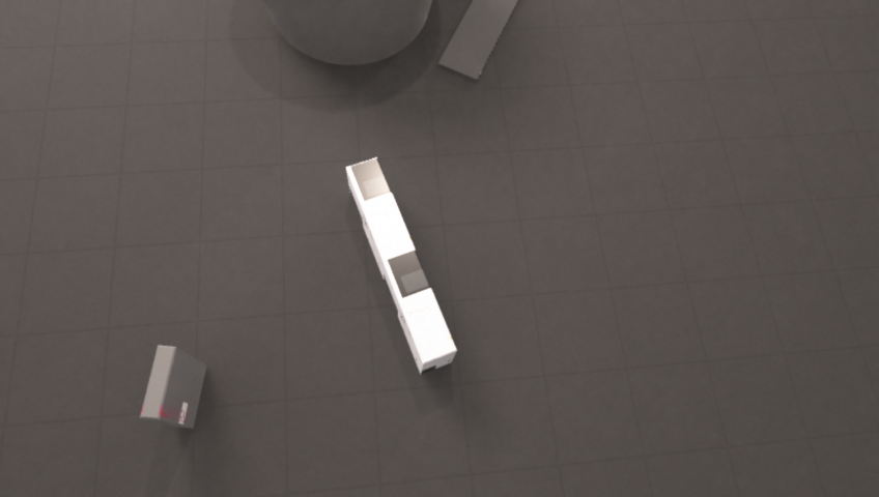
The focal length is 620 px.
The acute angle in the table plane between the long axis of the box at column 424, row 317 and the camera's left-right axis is 68°.
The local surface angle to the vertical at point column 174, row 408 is 0°.
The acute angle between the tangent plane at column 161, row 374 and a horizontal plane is 0°.
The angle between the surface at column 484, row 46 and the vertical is 90°.
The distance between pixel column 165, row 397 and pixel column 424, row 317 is 13.7 cm.
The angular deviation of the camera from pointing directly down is 21°.
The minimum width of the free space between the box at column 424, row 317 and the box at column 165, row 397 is 11.5 cm.
